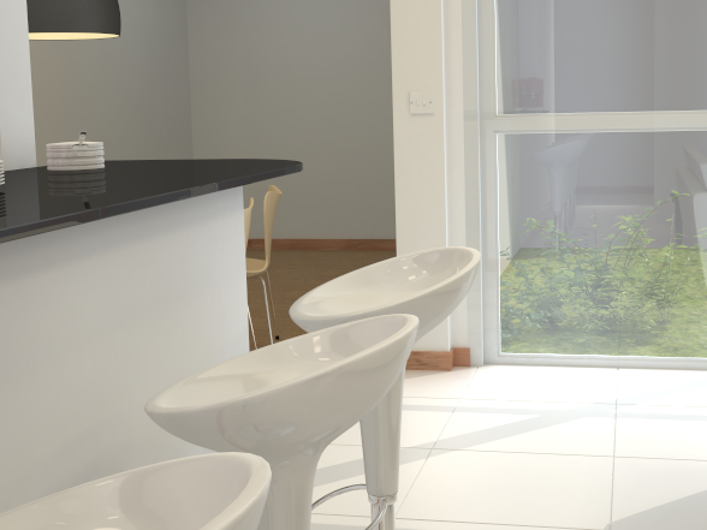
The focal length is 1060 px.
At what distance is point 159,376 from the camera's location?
214 cm

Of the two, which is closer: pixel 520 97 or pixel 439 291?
pixel 439 291

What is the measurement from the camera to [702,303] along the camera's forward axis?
203 inches

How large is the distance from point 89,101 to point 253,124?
201cm

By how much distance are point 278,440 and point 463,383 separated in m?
3.59

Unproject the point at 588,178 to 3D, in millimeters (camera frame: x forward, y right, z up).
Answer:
(5202, 1164, 428)

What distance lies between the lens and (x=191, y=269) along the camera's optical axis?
2.29 metres

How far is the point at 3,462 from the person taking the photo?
5.35 ft

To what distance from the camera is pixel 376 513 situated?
8.21ft

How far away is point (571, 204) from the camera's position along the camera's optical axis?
5.24 metres

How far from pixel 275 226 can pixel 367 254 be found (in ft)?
3.26

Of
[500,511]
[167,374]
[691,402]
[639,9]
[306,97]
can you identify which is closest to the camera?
[167,374]

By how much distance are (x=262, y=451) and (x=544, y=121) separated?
3858 mm

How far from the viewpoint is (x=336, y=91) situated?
9.60m

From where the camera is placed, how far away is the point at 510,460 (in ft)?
13.2

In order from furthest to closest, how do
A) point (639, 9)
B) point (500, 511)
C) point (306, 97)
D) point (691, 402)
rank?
1. point (306, 97)
2. point (639, 9)
3. point (691, 402)
4. point (500, 511)

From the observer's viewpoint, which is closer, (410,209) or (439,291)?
(439,291)

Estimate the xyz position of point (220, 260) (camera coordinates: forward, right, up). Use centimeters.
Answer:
(244, -30, 1)

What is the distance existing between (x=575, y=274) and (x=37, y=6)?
2.85 metres

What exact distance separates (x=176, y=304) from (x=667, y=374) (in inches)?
138

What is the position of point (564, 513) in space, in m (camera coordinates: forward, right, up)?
(3.50, 0.69, -0.82)

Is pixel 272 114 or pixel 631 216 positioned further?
pixel 272 114

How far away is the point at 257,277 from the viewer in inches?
228
